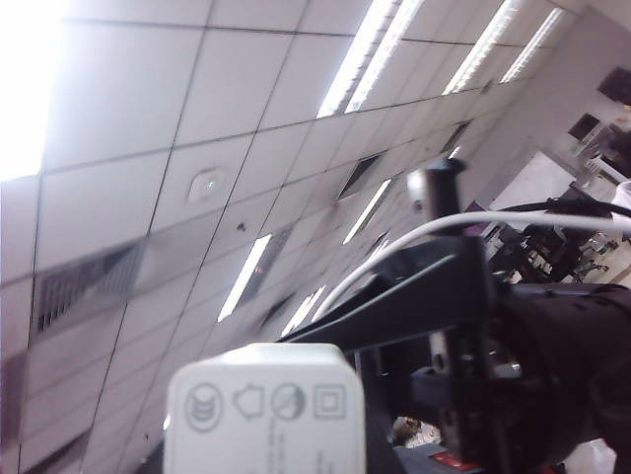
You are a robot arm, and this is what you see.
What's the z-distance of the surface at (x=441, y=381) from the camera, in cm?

~18.0 cm

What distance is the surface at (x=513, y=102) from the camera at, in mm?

~6974 mm

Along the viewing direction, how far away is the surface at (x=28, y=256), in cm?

~195.8 cm

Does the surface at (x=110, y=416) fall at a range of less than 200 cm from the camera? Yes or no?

no

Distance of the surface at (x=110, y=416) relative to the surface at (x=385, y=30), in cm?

~403.3 cm

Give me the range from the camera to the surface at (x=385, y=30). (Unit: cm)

~286.0 cm

